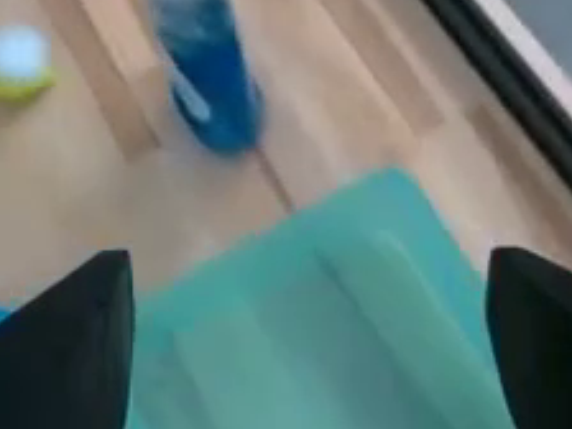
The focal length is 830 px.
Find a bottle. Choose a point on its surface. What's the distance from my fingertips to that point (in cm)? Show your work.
Where the fingertips would meet: at (332, 295), depth ≈ 10.9 cm
Bottle: at (218, 105), depth ≈ 44.0 cm
Forward = object depth - fingertip depth = 44.0 - 10.9 = 33.1 cm
Right of the fingertips ≈ -2.8 cm
Down from the fingertips ≈ -4.4 cm
Distance = sqrt(forward^2 + right^2 + down^2) = sqrt(33.1^2 + (-2.8)^2 + (-4.4)^2) = 33.5 cm
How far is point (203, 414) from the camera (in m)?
0.43
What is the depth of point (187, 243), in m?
0.47
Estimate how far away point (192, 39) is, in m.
0.39
